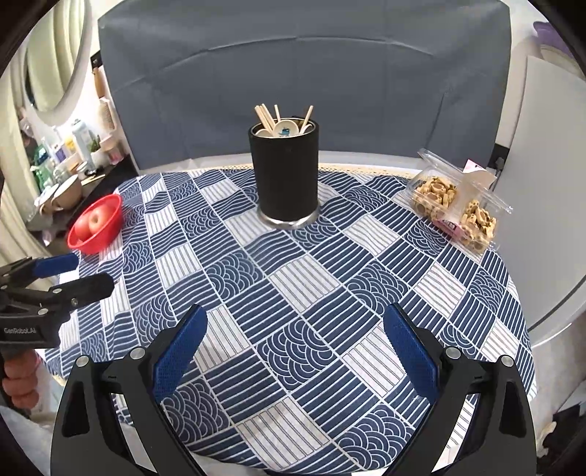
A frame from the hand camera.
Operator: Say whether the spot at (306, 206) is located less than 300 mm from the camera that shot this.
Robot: no
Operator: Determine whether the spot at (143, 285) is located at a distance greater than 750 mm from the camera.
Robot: no
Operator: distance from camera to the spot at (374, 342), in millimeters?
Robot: about 246 mm
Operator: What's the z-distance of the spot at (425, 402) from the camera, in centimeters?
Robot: about 18.3 cm
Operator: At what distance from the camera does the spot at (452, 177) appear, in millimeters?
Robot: about 352 mm
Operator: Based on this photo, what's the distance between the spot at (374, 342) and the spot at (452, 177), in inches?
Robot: about 13.9 in
